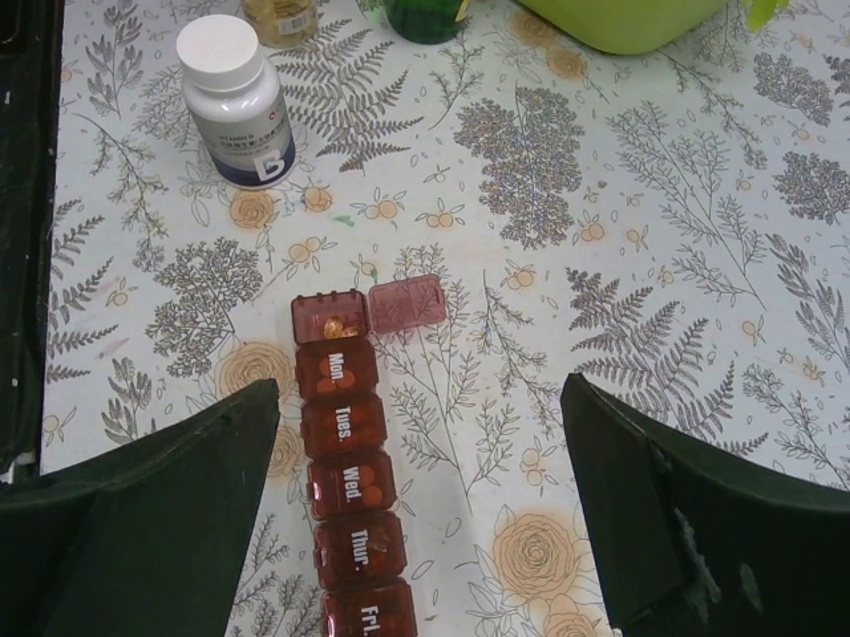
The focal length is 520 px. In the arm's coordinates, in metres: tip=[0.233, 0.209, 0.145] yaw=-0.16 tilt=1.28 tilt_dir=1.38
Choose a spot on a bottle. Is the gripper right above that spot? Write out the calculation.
Bottle: at (231, 85)
Going straight down, the gripper lands at: (401, 460)
Offset right in the picture ≈ -0.089 m
Offset up in the picture ≈ 0.165 m
Picture right, in the arm's axes = (cos(yaw), sin(yaw)) = (cos(-0.16), sin(-0.16)) = (0.987, -0.159)
Picture up, in the arm's axes = (-sin(yaw), cos(yaw)) = (0.159, 0.987)
Move = offset right × picture right + offset up × picture up = -0.089 × (0.987, -0.159) + 0.165 × (0.159, 0.987) = (-0.062, 0.177) m
Target = tip + move = (0.233, 0.209) + (-0.062, 0.177) = (0.171, 0.386) m
Length of the move = √((-0.062)² + 0.177²) = 0.188 m
Lined up (within 0.02 m)? 0.188 ≥ 0.02, so no
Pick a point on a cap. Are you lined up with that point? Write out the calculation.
Cap: at (219, 53)
Going straight down, the gripper lands at: (401, 460)
Offset right in the picture ≈ -0.094 m
Offset up in the picture ≈ 0.175 m
Picture right, in the arm's axes = (cos(yaw), sin(yaw)) = (cos(-0.16), sin(-0.16)) = (0.987, -0.159)
Picture up, in the arm's axes = (-sin(yaw), cos(yaw)) = (0.159, 0.987)
Move = offset right × picture right + offset up × picture up = -0.094 × (0.987, -0.159) + 0.175 × (0.159, 0.987) = (-0.065, 0.188) m
Target = tip + move = (0.233, 0.209) + (-0.065, 0.188) = (0.168, 0.397) m
Length of the move = √((-0.065)² + 0.188²) = 0.199 m
Lined up (within 0.02 m)? 0.199 ≥ 0.02, so no
